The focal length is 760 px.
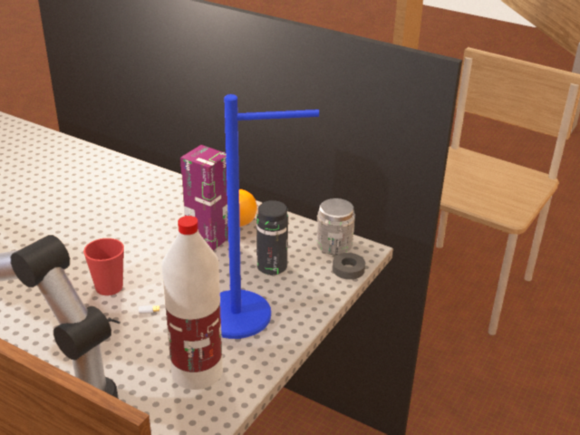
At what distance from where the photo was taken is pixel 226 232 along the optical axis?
163.5 cm

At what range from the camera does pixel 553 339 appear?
2661 mm

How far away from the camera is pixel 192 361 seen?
1246 millimetres

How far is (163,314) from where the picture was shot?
1443mm

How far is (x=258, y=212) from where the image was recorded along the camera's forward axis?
148.2cm

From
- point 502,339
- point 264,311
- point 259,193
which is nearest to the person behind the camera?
point 264,311

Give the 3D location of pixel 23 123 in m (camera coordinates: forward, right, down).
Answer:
(2.092, -0.726, -0.255)

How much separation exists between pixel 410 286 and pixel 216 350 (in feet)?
2.747

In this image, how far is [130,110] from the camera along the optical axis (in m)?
2.222

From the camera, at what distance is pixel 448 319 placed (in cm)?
274.1

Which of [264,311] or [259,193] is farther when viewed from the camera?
[259,193]

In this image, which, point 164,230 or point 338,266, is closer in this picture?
point 338,266

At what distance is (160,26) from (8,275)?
103.5cm

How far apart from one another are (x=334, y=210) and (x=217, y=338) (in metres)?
0.438

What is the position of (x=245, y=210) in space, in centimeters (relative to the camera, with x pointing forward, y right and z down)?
(164.9, -9.7, -1.5)

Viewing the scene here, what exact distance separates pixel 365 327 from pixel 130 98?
0.939 metres

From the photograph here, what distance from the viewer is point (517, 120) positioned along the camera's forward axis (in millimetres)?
2678
